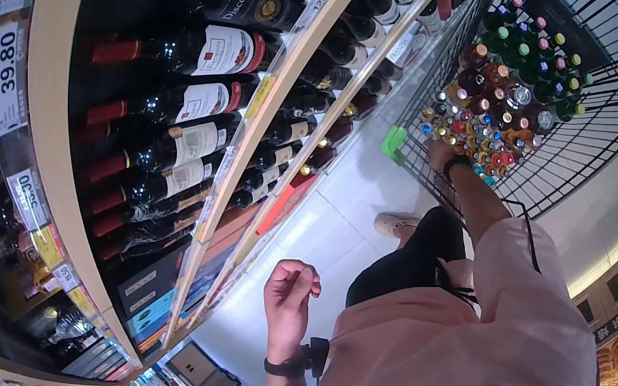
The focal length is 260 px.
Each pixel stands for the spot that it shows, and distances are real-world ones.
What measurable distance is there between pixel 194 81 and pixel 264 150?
0.430 m

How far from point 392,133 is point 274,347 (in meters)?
0.461

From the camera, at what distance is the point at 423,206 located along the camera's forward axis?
137.0 cm

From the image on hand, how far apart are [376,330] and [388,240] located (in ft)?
3.831

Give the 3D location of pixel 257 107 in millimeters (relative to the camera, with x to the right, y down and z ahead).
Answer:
(-94, -155, 454)

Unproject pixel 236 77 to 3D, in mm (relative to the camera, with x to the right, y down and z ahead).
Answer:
(-133, -210, 433)

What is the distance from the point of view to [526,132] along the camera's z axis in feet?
1.732

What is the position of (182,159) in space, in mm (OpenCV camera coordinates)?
(-205, -56, 389)

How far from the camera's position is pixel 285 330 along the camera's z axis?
1.054 ft

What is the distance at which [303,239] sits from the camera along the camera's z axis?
73.44 inches

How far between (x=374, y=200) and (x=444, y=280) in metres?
1.068

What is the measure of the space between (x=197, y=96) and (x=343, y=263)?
1581mm

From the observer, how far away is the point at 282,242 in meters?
1.974

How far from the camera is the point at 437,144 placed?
59.3 centimetres

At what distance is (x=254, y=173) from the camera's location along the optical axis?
0.814m

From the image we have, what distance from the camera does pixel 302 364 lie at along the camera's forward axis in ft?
1.146

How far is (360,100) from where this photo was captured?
993 mm
